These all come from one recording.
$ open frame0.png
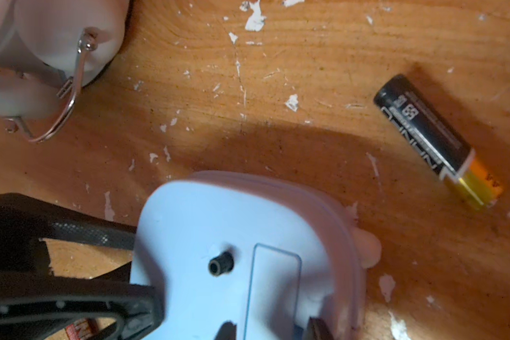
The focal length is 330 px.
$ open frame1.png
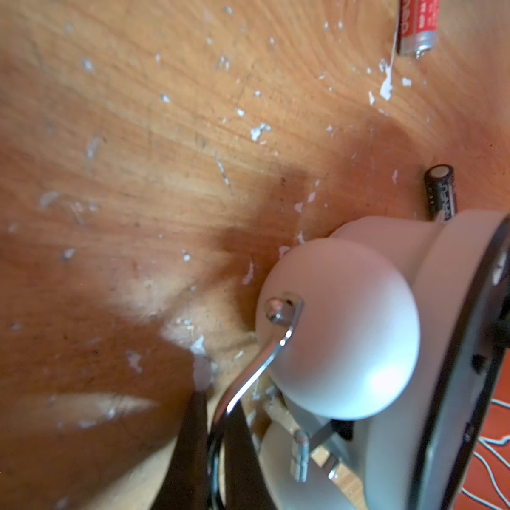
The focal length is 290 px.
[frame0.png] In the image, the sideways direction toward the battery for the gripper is right.
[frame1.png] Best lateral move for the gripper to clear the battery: left.
